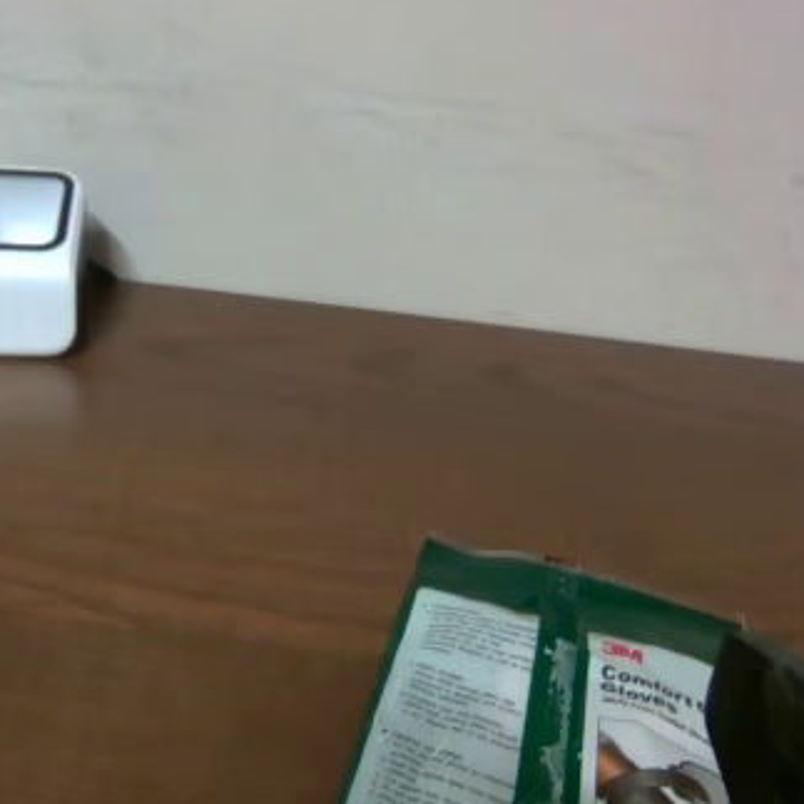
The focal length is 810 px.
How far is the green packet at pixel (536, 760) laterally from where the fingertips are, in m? right by 0.081 m
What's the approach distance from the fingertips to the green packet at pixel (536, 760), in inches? 4.9 in
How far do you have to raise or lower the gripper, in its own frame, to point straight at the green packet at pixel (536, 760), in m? down by 0.143 m
